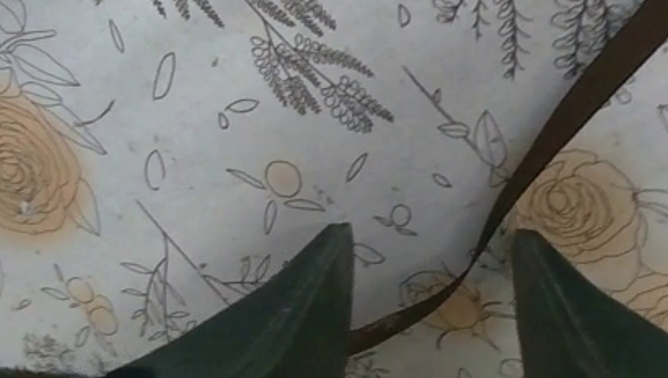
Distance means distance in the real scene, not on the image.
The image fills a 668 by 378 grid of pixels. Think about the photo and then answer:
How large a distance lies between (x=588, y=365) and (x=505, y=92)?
0.234 feet

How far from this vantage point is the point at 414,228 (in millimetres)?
156

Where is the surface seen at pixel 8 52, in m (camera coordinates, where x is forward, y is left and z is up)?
(0.177, 0.075, 0.032)

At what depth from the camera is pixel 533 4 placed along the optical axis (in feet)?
0.411

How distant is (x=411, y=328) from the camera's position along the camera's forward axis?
0.555 feet

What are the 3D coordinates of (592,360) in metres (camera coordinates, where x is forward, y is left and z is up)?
(0.077, -0.029, -0.020)

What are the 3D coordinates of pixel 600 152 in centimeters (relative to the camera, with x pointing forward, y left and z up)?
(13.3, -5.3, 0.7)

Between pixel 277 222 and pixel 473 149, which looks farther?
pixel 277 222

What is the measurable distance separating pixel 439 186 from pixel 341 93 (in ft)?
0.094

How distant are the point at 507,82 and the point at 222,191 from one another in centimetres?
7.4

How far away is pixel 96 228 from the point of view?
19.2 centimetres

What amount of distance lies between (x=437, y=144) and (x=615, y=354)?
7.4cm

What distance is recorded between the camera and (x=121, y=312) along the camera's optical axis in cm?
20.2

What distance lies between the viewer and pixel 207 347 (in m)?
0.088

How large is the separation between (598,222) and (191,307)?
0.353 feet

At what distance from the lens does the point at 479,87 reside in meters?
0.136

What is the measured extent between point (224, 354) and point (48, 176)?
0.123 metres

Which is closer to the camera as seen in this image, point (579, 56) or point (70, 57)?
point (579, 56)

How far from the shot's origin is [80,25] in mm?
166

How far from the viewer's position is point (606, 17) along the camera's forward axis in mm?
121
